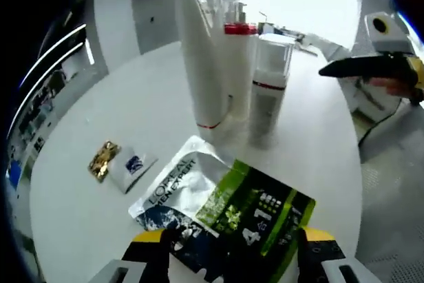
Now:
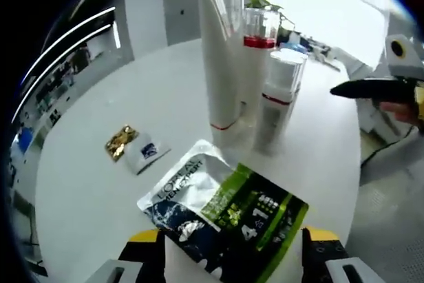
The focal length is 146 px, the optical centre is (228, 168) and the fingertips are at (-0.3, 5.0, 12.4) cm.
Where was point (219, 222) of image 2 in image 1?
[217, 226]
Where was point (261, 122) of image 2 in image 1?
[254, 112]
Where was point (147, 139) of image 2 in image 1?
[131, 152]
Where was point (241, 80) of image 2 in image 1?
[226, 72]
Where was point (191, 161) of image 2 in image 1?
[183, 160]
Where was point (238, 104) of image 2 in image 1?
[225, 98]
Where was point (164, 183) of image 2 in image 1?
[156, 186]
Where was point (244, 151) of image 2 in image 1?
[236, 148]
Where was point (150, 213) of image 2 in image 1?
[142, 220]
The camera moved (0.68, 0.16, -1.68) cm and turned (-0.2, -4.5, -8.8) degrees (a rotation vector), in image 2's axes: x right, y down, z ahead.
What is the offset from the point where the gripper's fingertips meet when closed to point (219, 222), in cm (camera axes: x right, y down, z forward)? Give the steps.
In image 1: (217, 226)
Lens distortion: small
With the camera's turn undone = (217, 226) rotated by (0.2, 4.5, 8.8) degrees = (220, 224)
Disparity in y = 224 - 222 = 2 px, too small to triangulate
Depth ≈ 13.5 cm
Right of the camera ≈ -0.9 cm
Down from the camera ≈ 5.2 cm
From the fingertips = (right, down, depth) - fingertips = (-0.9, 5.2, 13.5) - (-0.3, 5.0, 12.4) = (-0.6, 0.2, 1.1) cm
Is that point where the fingertips would close? maybe
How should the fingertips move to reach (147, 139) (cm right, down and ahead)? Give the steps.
In image 1: (131, 152)
Lens distortion: too large to triangulate
Depth ≈ 19.7 cm
Right of the camera ≈ -12.4 cm
Down from the camera ≈ -4.5 cm
From the fingertips = (right, down, depth) - fingertips = (-12.4, -4.5, 19.7) - (-0.3, 5.0, 12.4) = (-12.1, -9.5, 7.3) cm
Is that point where the fingertips would close? no
